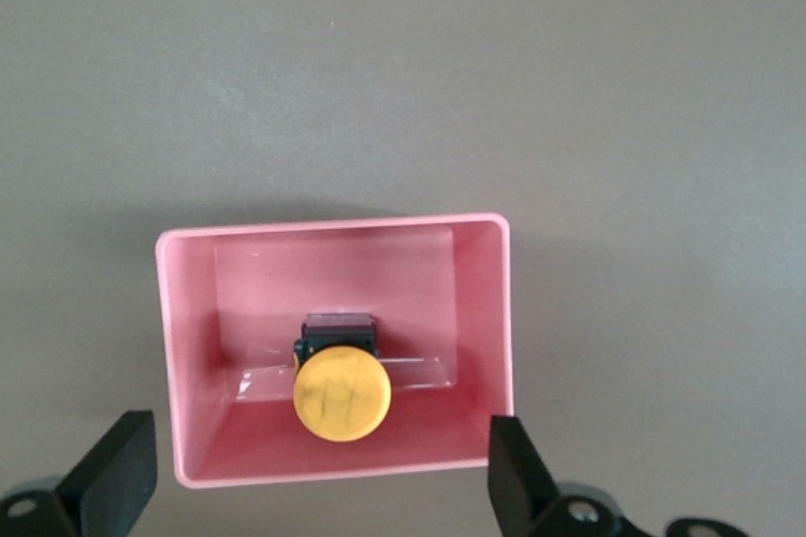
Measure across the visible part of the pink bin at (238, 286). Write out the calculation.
Actual size ≈ 14.2 cm
Opposite edges: (167, 360), (510, 340)
Size in the image = √((510 − 167)² + (360 − 340)²) = 344 px
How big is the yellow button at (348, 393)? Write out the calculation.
Actual size ≈ 3.7 cm
Opposite edges: (294, 393), (389, 393)
Size in the image = 389 − 294 = 95 px
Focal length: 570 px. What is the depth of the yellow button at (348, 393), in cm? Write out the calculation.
Depth = focal length × actual size ÷ size in the image = 570 × 3.7 ÷ 95 = 22.2 cm
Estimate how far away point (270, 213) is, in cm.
29.8
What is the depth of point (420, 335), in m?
0.307
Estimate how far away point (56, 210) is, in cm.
29.0
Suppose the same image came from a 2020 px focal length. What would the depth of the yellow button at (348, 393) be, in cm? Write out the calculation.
Depth = focal length × actual size ÷ size in the image = 2020 × 3.7 ÷ 95 = 78.7 cm
